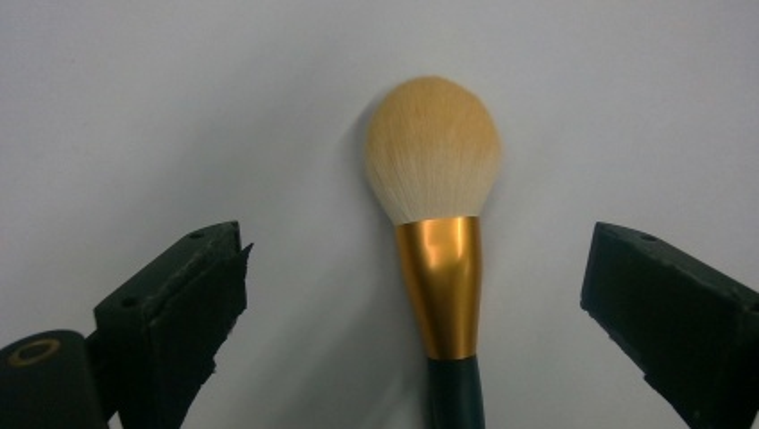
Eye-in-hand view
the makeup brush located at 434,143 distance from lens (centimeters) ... 12.5
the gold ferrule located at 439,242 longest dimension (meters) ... 0.045
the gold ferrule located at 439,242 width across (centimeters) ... 2.4
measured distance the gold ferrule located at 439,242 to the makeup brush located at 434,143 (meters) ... 0.032
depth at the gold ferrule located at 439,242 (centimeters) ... 12.8
